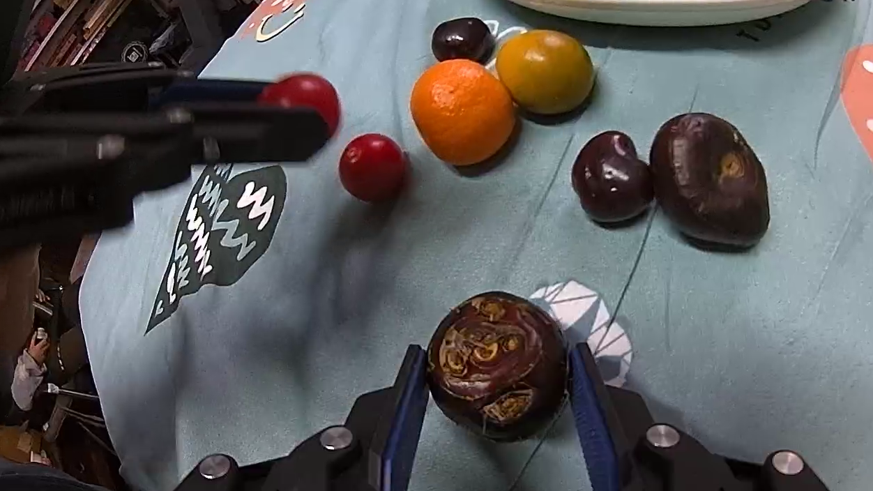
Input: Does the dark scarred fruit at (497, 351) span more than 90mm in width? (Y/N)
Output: N
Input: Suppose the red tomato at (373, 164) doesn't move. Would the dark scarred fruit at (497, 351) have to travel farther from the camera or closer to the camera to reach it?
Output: farther
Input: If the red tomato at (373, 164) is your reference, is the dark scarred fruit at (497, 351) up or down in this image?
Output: down
